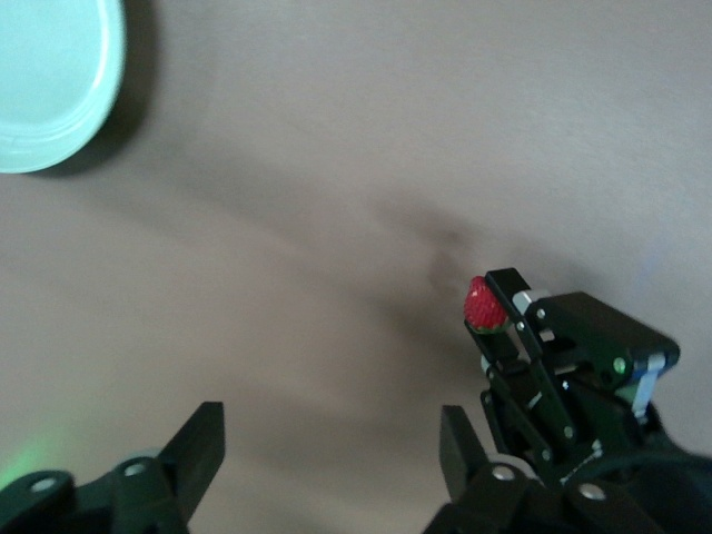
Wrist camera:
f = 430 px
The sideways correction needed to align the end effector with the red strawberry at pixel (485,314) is 0.084 m right.
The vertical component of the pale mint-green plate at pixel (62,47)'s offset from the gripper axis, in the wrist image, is 0.194 m up.
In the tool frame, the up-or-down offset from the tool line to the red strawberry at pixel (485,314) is 0.030 m up.
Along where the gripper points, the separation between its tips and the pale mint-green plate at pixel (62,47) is 0.122 m.
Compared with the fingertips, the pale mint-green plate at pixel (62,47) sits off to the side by 0.177 m left.
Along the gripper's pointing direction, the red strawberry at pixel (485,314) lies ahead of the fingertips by 0.090 m.
